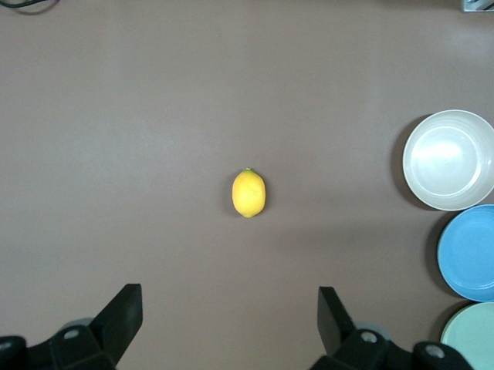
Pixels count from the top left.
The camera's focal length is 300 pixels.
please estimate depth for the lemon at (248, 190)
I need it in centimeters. 54.3 centimeters.
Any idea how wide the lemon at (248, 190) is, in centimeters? 6.0 centimeters.
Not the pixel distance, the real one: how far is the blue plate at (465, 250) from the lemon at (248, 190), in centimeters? 46.6 centimeters.
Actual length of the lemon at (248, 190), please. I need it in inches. 3.7 inches.
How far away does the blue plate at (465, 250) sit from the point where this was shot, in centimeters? 60.6 centimeters.
